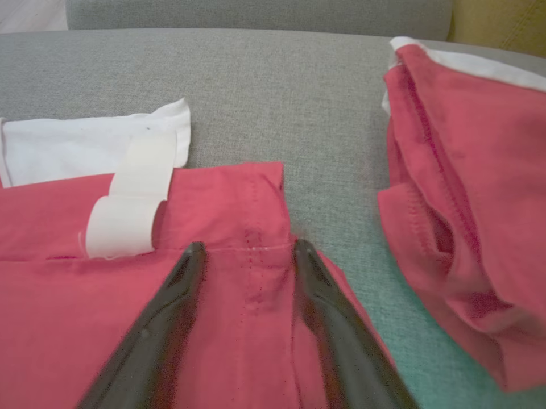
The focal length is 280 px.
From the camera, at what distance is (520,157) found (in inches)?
4.51

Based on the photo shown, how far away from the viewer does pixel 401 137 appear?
0.417 ft

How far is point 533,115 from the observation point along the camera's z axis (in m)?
0.128

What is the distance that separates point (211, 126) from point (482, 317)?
0.505ft

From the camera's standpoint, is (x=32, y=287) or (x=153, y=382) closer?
(x=153, y=382)

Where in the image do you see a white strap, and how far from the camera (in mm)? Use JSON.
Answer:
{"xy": [131, 205], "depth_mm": 105}

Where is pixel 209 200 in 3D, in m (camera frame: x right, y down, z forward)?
(-0.027, -0.002, 0.118)

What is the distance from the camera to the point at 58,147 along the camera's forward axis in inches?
5.97

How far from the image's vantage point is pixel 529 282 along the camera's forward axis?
0.284 feet

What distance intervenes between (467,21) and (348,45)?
0.264 m

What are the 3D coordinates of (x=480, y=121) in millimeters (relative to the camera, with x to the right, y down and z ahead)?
(85, -34, 124)

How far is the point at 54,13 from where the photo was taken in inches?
38.21

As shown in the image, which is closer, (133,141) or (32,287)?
(32,287)

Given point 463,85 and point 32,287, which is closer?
point 32,287

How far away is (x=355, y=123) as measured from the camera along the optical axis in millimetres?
177

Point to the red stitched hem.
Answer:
[253,227]

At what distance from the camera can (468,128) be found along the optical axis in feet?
0.399

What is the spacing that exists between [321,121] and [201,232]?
0.348 feet

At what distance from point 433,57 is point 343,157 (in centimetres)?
6.4
